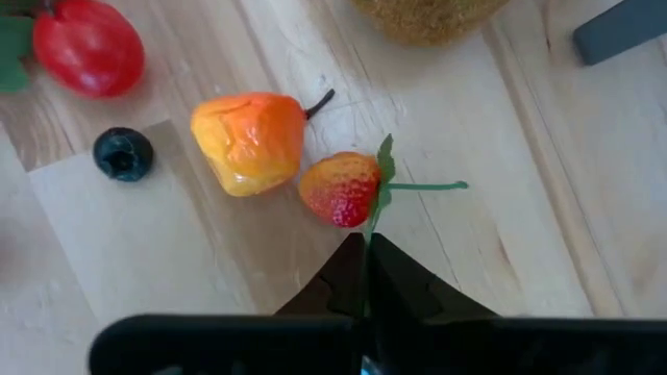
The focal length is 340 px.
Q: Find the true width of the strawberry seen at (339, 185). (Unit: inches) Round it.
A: Roughly 1 inch.
